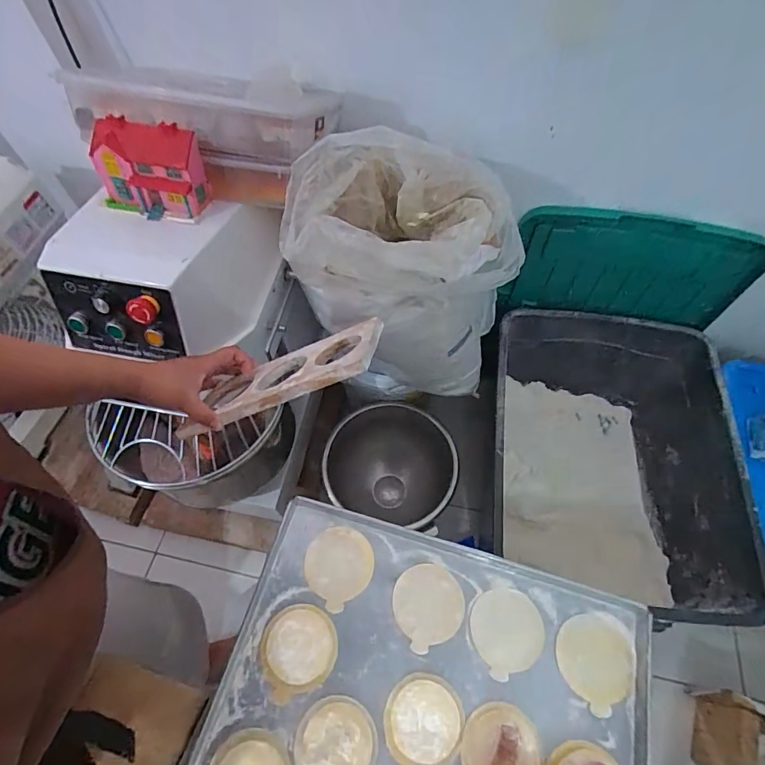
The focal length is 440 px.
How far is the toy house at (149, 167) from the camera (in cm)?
63.9
